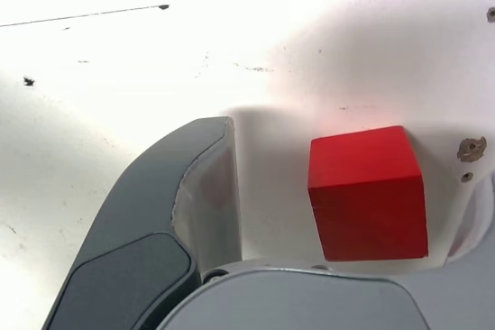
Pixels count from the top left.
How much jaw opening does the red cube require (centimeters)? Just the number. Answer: 3.9
